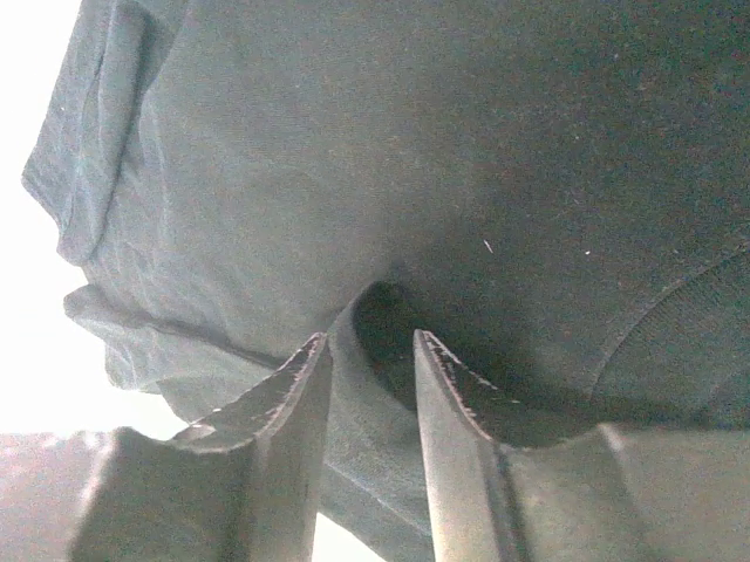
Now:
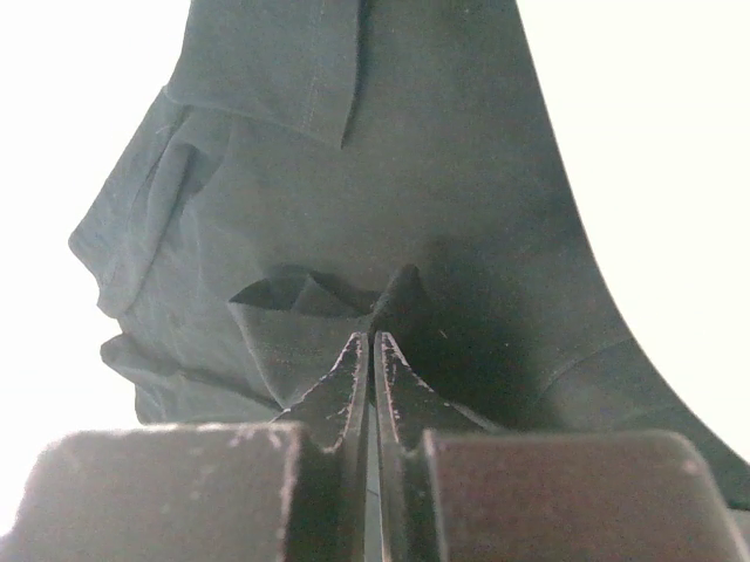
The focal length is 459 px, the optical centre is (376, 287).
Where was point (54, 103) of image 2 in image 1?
out of view
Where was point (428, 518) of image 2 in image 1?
on the gripper
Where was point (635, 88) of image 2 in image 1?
out of view
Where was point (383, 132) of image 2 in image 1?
out of view
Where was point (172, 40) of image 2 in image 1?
out of view
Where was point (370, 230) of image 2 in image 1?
[389, 96]
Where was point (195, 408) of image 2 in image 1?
[167, 364]
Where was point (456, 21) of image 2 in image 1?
out of view
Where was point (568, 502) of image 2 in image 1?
on the gripper
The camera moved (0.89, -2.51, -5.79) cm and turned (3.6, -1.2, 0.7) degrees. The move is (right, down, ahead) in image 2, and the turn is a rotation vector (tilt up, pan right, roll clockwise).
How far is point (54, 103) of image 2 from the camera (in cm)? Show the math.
Same point in image 1: out of view, so can't triangulate
Depth ≈ 42.7 cm
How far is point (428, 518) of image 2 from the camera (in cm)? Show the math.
Same point in image 1: it moves with the camera, so can't triangulate
Depth ≈ 3.6 cm
